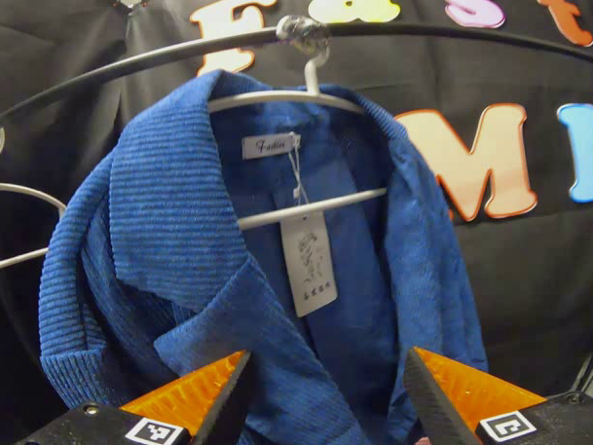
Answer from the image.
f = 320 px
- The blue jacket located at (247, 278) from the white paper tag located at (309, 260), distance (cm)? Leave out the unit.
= 11.6
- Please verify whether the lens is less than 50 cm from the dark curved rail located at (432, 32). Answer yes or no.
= Yes
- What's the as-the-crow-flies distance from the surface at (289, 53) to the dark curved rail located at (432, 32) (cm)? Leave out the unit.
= 56.7
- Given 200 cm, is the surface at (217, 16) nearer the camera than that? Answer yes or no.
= Yes
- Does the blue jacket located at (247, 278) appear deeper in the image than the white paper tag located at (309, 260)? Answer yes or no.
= No
